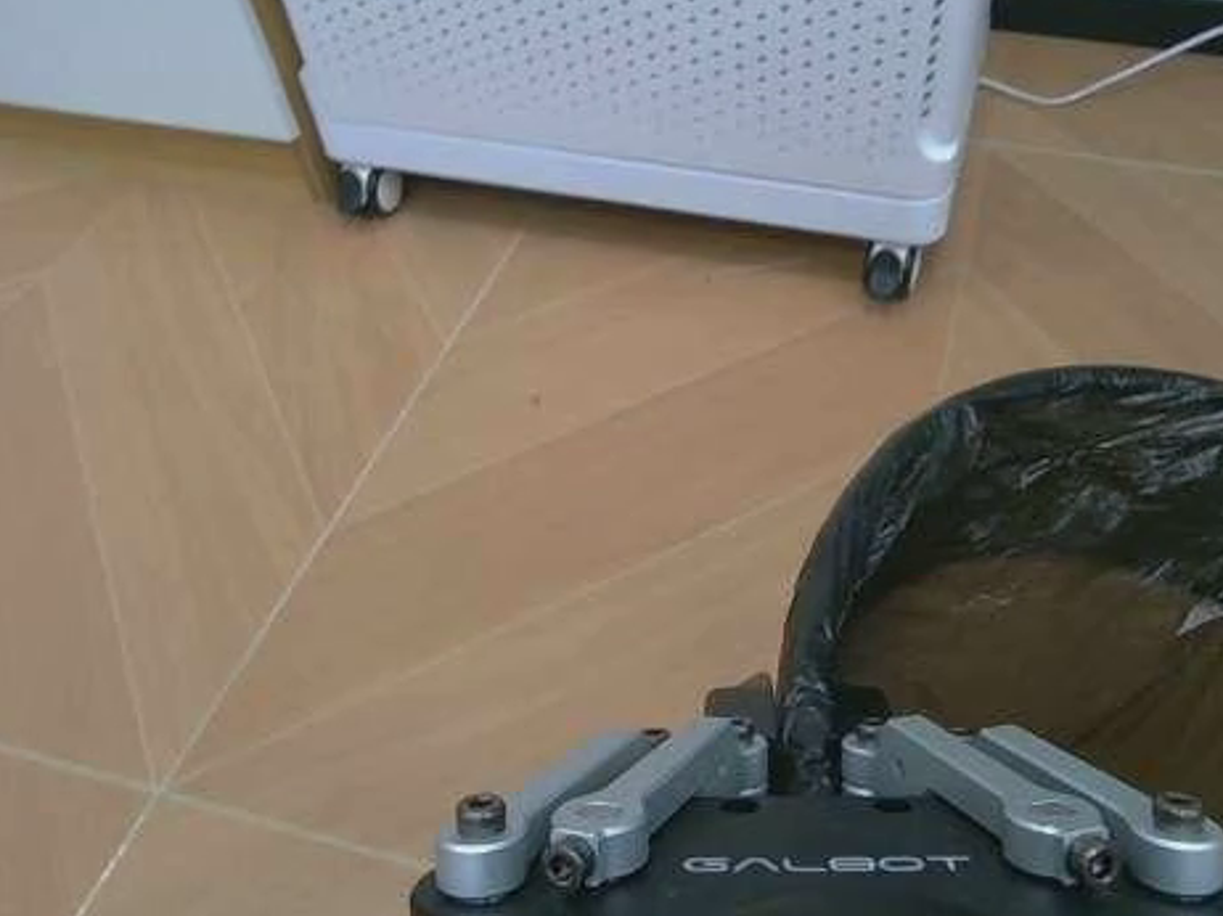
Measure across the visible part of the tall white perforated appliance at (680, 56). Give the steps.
True size: about 54.1 cm
Opposite edges: (303, 56), (978, 56)
Size in the image = 978 - 303 = 675 px
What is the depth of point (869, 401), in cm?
80.6
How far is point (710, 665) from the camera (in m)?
0.66
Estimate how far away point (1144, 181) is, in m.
0.99
